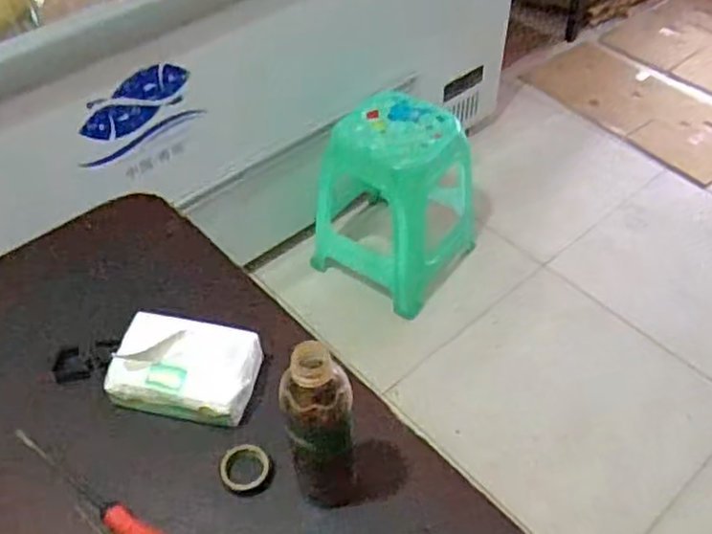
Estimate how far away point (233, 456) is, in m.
0.681
